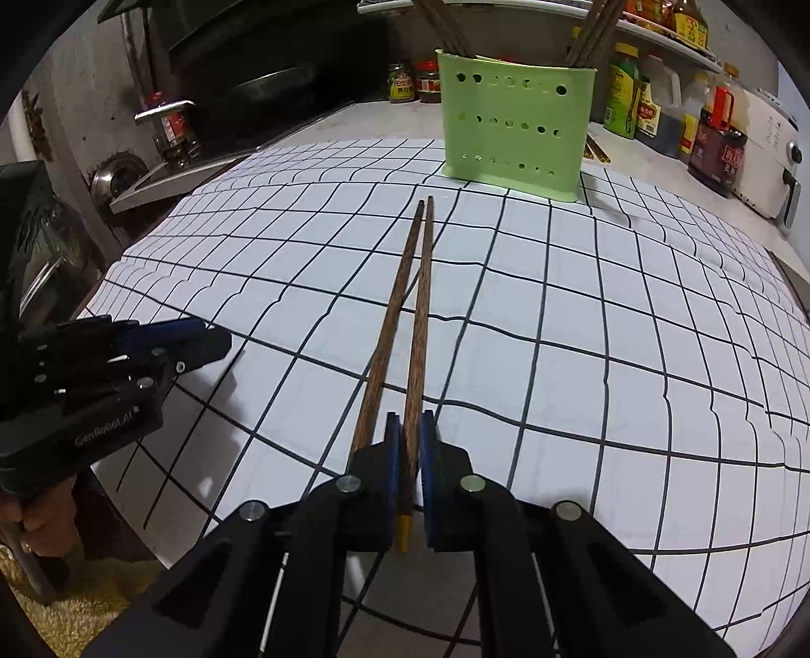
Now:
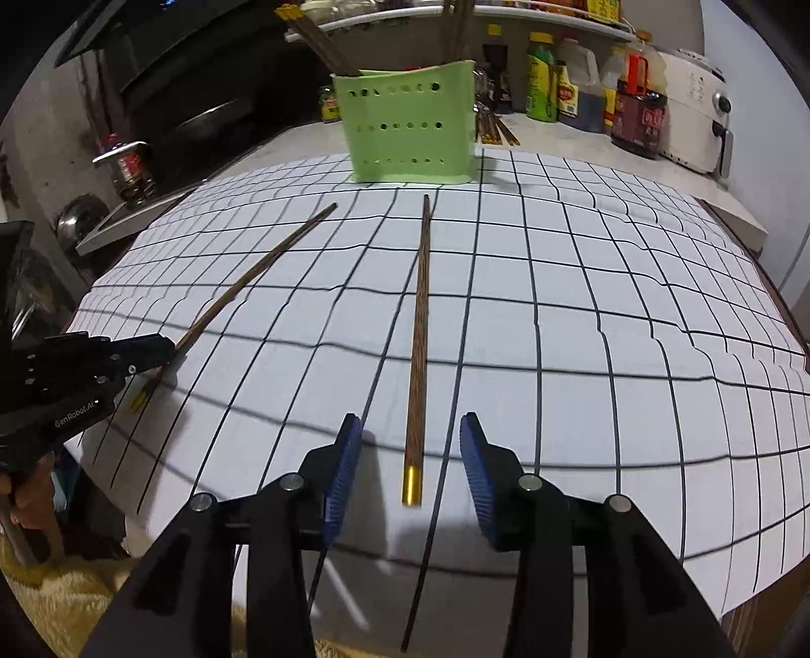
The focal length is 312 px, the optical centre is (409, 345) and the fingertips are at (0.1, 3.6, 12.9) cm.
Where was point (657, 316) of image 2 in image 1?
[751, 396]
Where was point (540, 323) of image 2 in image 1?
[669, 398]
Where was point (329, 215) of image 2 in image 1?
[426, 214]
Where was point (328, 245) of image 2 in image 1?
[431, 254]
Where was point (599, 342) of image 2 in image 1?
[712, 425]
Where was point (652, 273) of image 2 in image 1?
[746, 344]
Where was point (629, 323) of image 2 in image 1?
[732, 403]
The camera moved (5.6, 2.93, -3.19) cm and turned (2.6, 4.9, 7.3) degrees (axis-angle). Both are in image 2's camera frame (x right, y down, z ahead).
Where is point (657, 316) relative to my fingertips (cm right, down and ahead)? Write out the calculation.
In image 1: (751, 396)
Lens distortion: too large to triangulate
Depth by eye ≈ 15.6 cm
Right of the camera ≈ 16.3 cm
Down from the camera ≈ -1.9 cm
From the fingertips = (right, down, depth) − fingertips = (16.3, -1.9, 15.6) − (0.1, 3.6, 12.9) = (16.2, -5.5, 2.7) cm
Between the fingers? no
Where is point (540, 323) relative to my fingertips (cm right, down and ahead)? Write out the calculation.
In image 1: (669, 398)
Lens distortion: too large to triangulate
Depth by eye ≈ 16.3 cm
Right of the camera ≈ 7.3 cm
Down from the camera ≈ -1.2 cm
From the fingertips = (right, down, depth) − fingertips = (7.3, -1.2, 16.3) − (0.1, 3.6, 12.9) = (7.2, -4.8, 3.4) cm
Between the fingers? no
